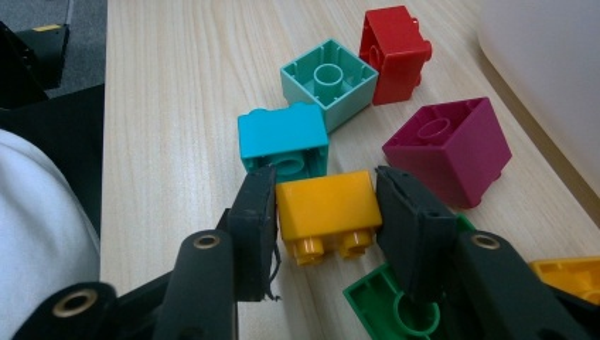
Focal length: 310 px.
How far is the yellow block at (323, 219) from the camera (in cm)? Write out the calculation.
Physical span ≈ 2.8 cm
Edges: (281, 226), (379, 210)
Span in the image = √((379 - 281)² + (226 - 210)²) = 99 px
Depth = focal length · physical span / span in the image = 310 · 2.8 / 99 = 8.8 cm
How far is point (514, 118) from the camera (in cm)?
14.7
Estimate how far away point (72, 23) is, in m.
1.180
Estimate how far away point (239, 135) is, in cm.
11.2
